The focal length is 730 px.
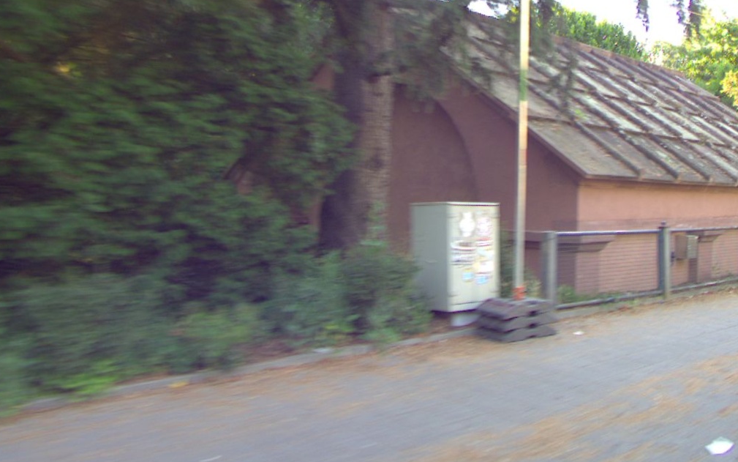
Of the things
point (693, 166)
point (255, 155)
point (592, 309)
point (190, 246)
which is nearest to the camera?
point (190, 246)

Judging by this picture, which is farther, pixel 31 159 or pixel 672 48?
pixel 672 48

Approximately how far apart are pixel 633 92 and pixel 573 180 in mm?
6154

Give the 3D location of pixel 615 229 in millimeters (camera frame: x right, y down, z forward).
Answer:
(3512, -26, 10285)

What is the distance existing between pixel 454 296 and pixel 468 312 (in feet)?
1.11

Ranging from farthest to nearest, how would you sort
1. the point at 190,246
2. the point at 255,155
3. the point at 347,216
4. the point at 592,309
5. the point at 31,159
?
the point at 347,216, the point at 592,309, the point at 255,155, the point at 190,246, the point at 31,159

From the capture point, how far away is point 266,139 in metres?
6.64

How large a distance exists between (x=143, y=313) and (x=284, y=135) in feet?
7.60

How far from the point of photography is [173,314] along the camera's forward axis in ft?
19.6

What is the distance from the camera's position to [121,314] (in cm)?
565

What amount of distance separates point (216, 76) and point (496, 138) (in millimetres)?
5115

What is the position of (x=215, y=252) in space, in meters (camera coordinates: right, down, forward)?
(-1.36, 0.19, 6.45)

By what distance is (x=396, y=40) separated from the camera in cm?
629

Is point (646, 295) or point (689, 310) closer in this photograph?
point (689, 310)

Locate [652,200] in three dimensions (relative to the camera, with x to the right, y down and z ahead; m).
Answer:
(4.43, -0.47, 11.26)

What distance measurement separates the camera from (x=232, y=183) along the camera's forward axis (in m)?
6.51

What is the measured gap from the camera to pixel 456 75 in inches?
261

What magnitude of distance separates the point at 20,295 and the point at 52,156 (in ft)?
3.30

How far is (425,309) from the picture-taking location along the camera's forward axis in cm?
673

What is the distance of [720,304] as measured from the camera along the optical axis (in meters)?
8.90

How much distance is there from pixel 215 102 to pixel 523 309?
3292 mm

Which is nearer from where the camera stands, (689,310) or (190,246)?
(190,246)

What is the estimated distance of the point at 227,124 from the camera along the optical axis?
608 cm
